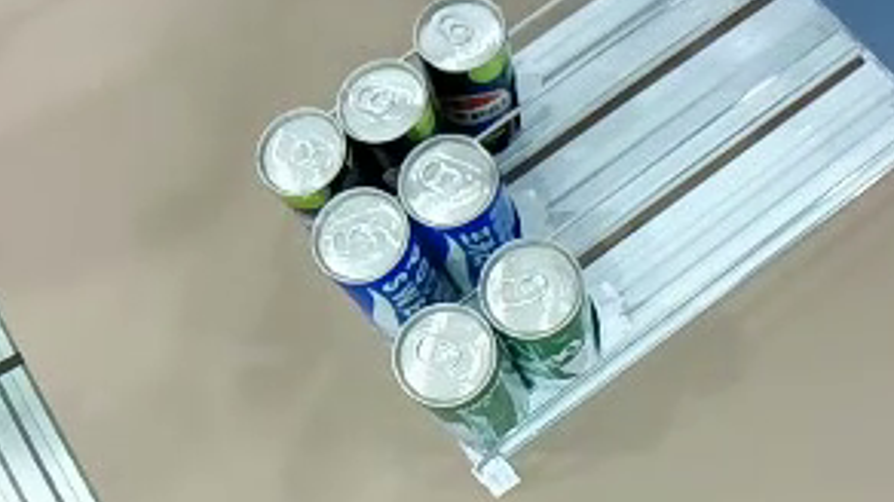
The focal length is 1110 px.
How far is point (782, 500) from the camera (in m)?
0.63
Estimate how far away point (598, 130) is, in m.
0.70
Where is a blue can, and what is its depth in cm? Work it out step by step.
Position in the image: (368, 249)
Edges: (341, 283), (413, 236)
Apparent span = √((413 − 341)² + (283 − 236)²) = 86 px
Actual span ≈ 4.4 cm
Distance from the camera = focal length × actual span ÷ apparent span = 1110 × 4.4 ÷ 86 = 56.8 cm
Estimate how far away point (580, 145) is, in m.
0.70
